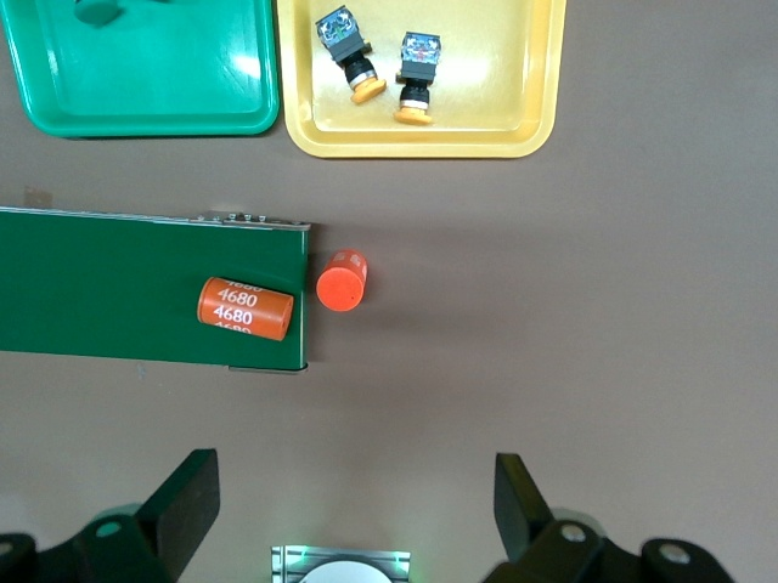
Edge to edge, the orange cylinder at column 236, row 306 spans 45mm.
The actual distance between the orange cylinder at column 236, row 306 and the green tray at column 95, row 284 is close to 151mm.
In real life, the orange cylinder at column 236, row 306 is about 88mm long.
